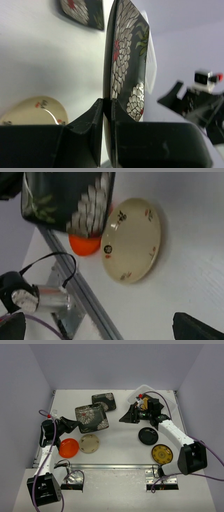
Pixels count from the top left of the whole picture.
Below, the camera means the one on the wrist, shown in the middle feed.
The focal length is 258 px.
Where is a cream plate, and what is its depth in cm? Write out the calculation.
Location: (134, 240)
Opposite edges: (116, 280), (147, 201)
Span in the image = √((147 − 116)² + (280 − 201)²) = 85 px
Physical span ≈ 14.6 cm
Distance from the camera = focal length × physical span / span in the image = 258 × 14.6 / 85 = 44.3 cm
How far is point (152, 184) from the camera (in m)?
0.430
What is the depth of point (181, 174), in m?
0.383
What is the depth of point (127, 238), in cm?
46.5
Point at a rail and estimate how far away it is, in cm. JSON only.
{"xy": [104, 321], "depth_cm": 50.3}
